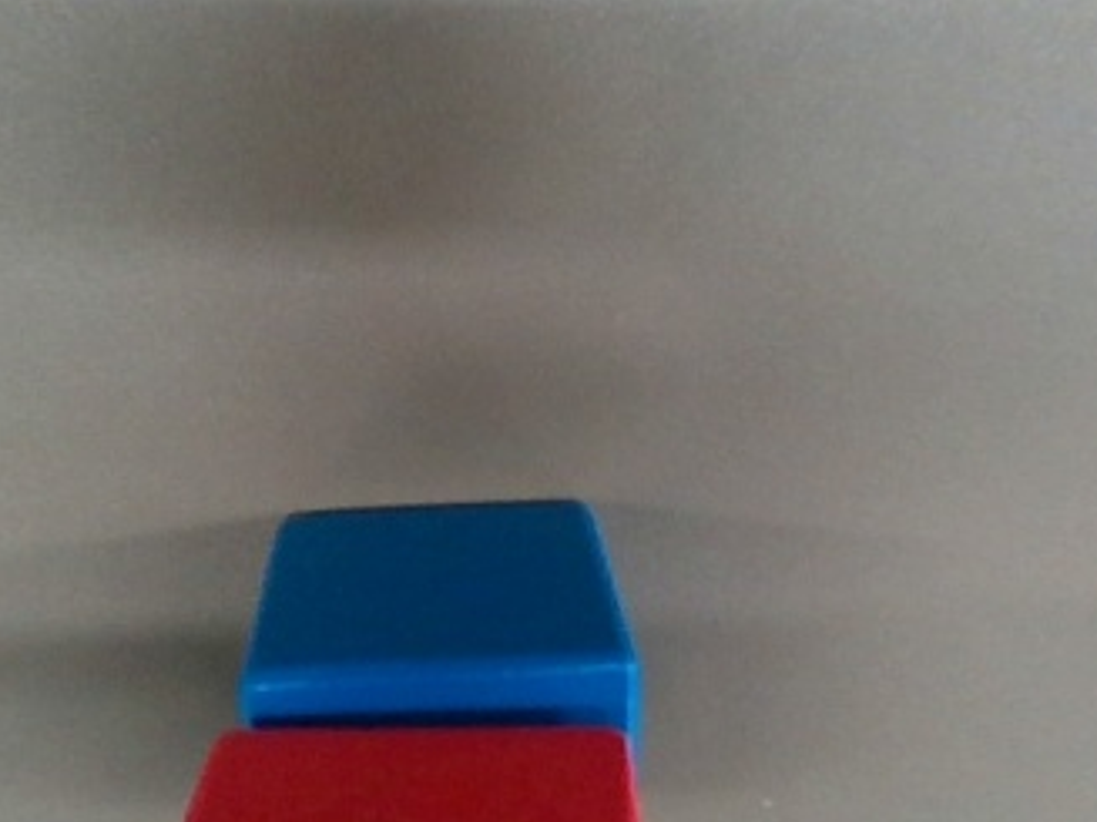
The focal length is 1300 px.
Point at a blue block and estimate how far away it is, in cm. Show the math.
Location: (447, 612)
Edge pixels: (261, 611), (626, 617)
Span in pixels = √((626 - 261)² + (617 - 611)²) = 365 px
Actual span ≈ 4.9 cm
Depth = focal length · actual span / span in pixels = 1300 · 4.9 / 365 = 17.5 cm
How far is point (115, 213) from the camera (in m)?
0.18
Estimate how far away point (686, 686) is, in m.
0.22
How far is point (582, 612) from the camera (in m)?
0.17
